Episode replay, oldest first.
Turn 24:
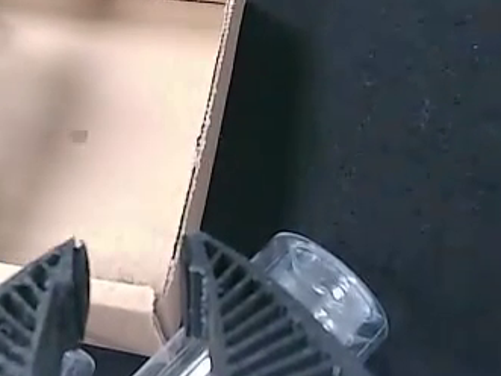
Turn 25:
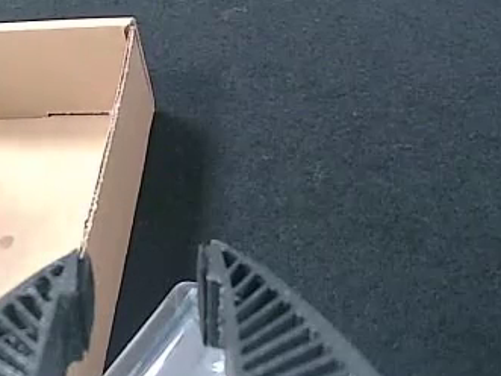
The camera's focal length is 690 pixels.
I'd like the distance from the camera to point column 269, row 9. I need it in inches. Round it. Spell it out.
Thirteen inches
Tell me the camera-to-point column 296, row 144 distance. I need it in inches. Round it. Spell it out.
Eleven inches
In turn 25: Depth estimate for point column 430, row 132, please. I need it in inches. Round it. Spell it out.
Eleven inches
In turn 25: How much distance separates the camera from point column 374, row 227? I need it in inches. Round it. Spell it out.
Ten inches
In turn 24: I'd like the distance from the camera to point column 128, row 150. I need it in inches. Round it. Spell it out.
Ten inches
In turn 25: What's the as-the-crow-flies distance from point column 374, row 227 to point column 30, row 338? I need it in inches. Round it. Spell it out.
Seven inches
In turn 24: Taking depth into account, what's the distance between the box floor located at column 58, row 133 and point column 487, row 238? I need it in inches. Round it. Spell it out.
Six inches
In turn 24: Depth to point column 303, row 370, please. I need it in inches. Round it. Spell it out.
Four inches
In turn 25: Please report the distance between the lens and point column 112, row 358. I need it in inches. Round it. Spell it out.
Nine inches
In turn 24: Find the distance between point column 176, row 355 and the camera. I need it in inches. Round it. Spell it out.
Seven inches
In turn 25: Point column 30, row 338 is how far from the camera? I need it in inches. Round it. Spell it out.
Four inches
